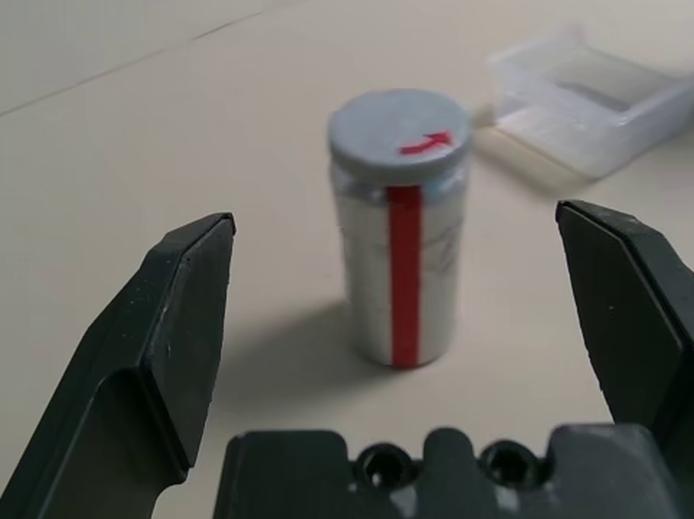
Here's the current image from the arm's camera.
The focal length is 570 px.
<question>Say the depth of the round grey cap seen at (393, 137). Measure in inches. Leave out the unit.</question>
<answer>7.2</answer>
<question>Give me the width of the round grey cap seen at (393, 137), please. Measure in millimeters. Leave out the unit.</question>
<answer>46</answer>
